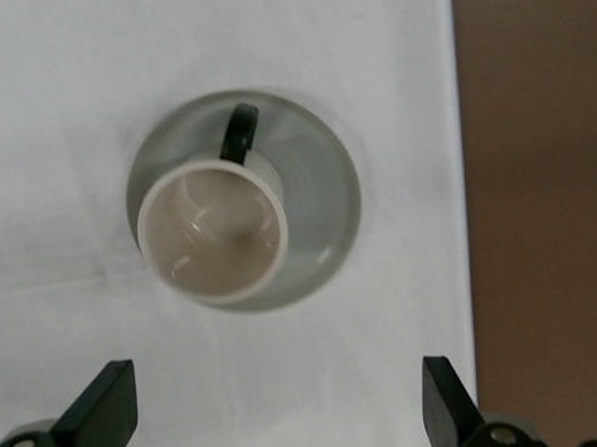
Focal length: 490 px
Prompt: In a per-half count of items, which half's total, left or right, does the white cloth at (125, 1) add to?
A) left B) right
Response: A

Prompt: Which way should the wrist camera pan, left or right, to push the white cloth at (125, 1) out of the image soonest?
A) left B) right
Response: B

